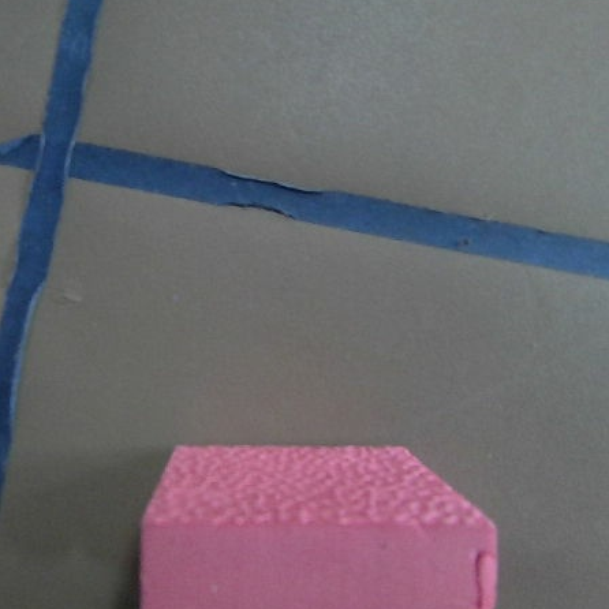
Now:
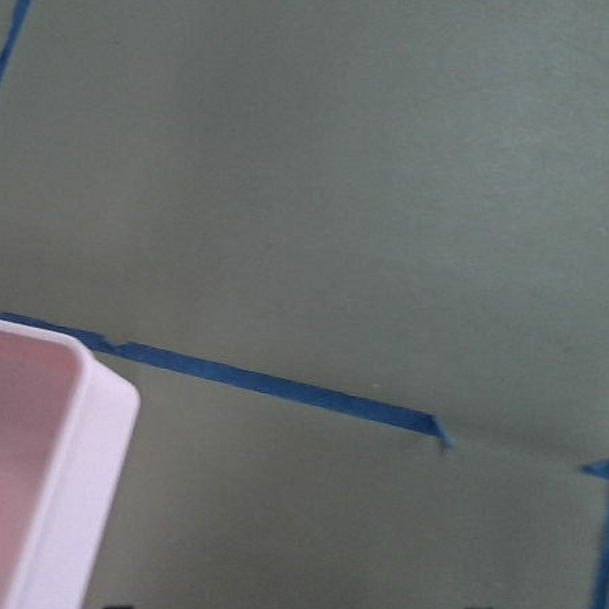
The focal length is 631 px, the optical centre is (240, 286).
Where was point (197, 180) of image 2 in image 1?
out of view
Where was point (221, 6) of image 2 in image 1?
out of view
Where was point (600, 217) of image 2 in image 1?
out of view
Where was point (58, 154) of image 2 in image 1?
out of view
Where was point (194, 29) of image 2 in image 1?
out of view
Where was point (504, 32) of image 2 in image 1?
out of view
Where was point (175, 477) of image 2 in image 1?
out of view
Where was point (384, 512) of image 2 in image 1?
out of view
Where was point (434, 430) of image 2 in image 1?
out of view
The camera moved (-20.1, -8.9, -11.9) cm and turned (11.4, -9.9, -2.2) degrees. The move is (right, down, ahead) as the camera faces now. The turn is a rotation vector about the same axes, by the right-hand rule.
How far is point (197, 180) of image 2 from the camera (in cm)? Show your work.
In image 1: out of view, so can't triangulate
Depth by eye ≈ 37.3 cm
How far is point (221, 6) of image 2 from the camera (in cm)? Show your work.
In image 1: out of view, so can't triangulate
Depth by eye ≈ 39.9 cm
